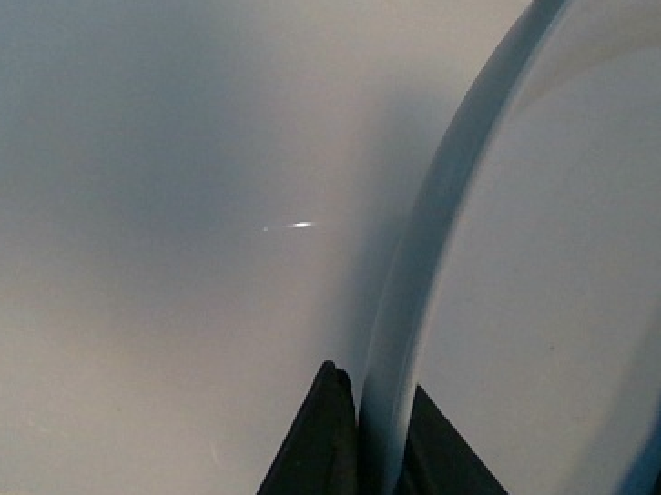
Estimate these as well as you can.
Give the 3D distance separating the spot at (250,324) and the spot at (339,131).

14.4 centimetres

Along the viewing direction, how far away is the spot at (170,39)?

41.6 centimetres

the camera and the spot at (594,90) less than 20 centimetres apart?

yes

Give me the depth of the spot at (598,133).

13.2 centimetres

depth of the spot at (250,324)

43.0 centimetres

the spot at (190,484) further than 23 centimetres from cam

yes

